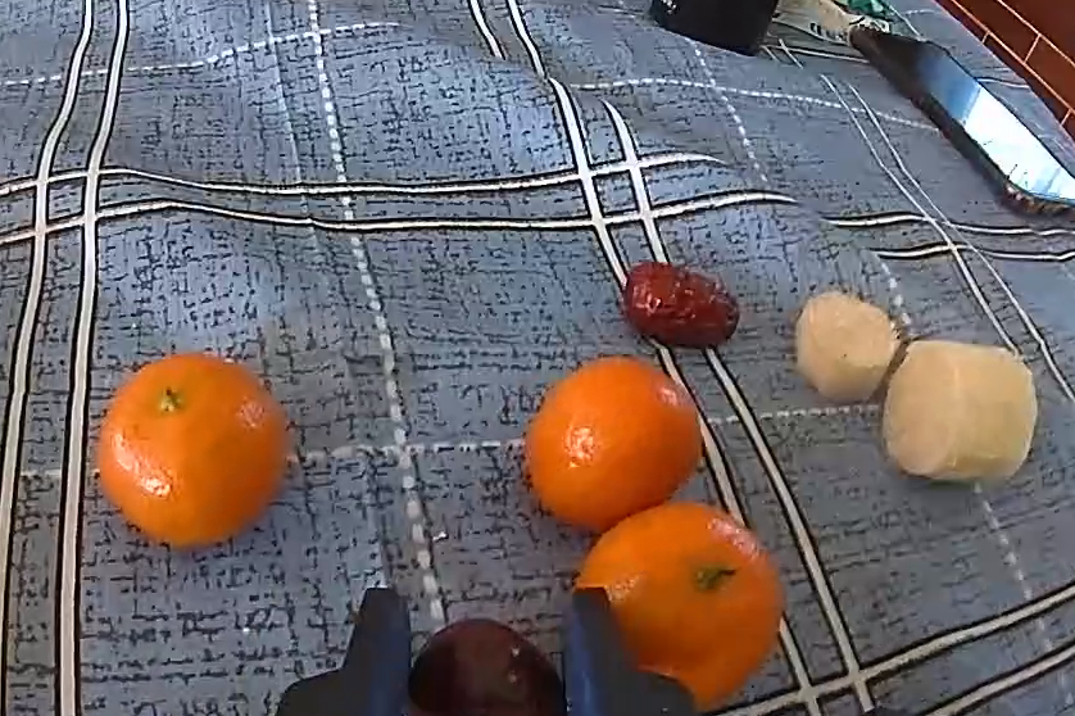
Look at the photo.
- Getting the wrinkled red date to the blue plaid cloth at <235, 161> means moving it which way on screen, right or left?
- Left
- is the wrinkled red date less than 9 millimeters across
- No
- The blue plaid cloth at <235, 161>: which way does the glossy orange mandarin have to move to get there, right or left?
- Left
- In the image, going from the wrinkled red date to the glossy orange mandarin, is the direction up or down?
- Down
- The glossy orange mandarin is where the wrinkled red date needs to go. Does it have to move closer to the camera or farther from the camera?
- Closer
- To get to the glossy orange mandarin, which way along the depth axis does the blue plaid cloth at <235, 161> move, closer to the camera or farther from it?
- Closer
- Which way in the image, up or down, should the robot move the blue plaid cloth at <235, 161> to put it at the glossy orange mandarin?
- Down
